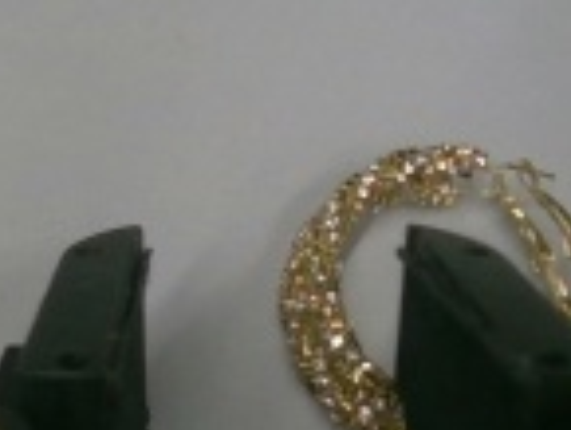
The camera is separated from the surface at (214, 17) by 0.15 metres.
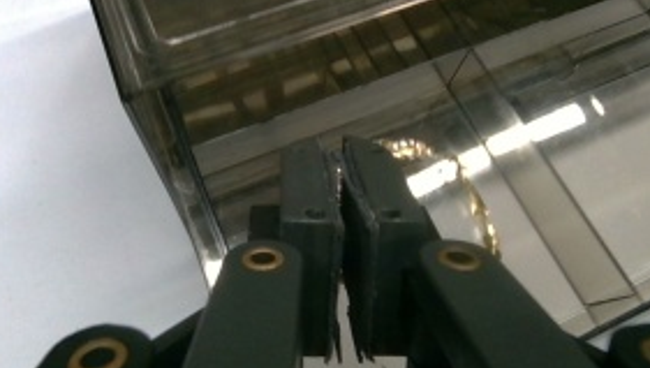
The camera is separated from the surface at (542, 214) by 0.21 metres.
